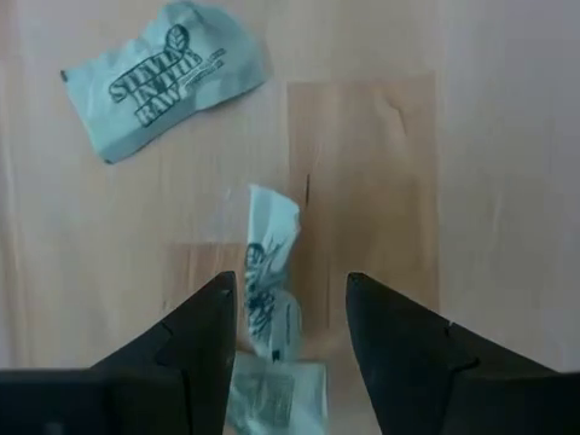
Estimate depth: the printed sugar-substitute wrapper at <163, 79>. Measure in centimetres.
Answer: 11.7 cm
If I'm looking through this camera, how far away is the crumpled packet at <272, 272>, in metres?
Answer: 0.115 m
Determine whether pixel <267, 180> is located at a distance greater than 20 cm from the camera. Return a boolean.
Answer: False
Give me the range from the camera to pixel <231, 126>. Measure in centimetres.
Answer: 12.0 cm
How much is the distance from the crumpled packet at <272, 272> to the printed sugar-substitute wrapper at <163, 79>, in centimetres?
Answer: 6.7 cm
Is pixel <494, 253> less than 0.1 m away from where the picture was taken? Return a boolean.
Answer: False
